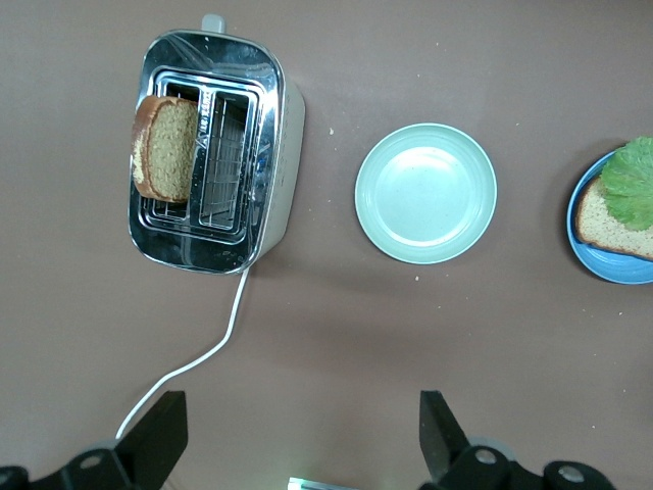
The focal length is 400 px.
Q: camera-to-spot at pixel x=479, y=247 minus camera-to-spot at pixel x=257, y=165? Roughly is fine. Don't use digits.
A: One hundred eighty-one millimetres
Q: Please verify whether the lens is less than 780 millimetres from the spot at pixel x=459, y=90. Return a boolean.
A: True
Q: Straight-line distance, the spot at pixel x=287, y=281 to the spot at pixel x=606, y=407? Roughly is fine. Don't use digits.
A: Five hundred forty-three millimetres
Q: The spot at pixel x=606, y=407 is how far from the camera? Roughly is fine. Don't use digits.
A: Six hundred twenty millimetres
